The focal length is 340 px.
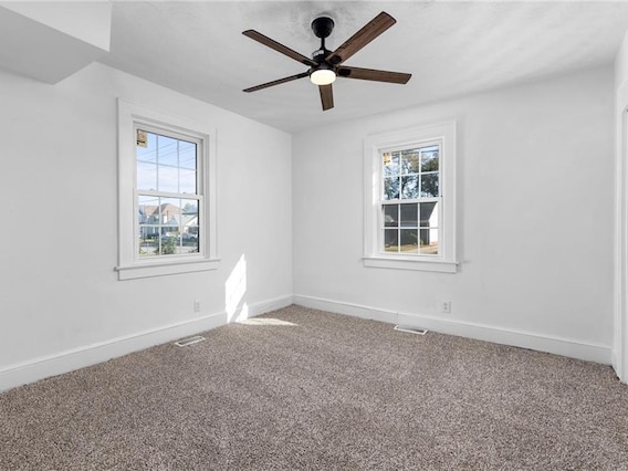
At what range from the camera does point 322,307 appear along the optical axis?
4.68m

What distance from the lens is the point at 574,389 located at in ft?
8.14

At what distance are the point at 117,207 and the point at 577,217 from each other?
4048mm

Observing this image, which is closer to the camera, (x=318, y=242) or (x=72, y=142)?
(x=72, y=142)

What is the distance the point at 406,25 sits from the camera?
7.82ft

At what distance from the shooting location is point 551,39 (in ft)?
8.35

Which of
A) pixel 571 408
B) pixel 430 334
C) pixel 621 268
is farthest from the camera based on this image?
pixel 430 334

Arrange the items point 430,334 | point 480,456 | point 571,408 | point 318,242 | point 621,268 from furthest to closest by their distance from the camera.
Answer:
point 318,242 → point 430,334 → point 621,268 → point 571,408 → point 480,456

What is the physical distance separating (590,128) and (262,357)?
11.3 ft

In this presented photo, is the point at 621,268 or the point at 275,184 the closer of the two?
the point at 621,268

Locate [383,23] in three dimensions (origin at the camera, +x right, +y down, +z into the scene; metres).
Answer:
(0.36, -1.11, 1.81)

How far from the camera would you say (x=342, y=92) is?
3.51m

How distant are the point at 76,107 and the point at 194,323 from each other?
2.27 m

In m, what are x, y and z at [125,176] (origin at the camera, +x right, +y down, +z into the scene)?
(-1.71, -0.54, 3.04)

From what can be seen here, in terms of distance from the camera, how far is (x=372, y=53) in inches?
108

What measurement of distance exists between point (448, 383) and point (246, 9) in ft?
9.64

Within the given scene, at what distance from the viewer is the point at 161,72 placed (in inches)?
118

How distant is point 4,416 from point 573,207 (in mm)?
4491

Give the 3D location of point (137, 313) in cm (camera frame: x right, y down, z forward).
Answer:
(-166, 73, 315)

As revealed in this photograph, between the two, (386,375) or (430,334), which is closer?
(386,375)

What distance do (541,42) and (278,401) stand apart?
3.18m

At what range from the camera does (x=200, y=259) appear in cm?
373

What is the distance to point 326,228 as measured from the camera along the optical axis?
4646 mm
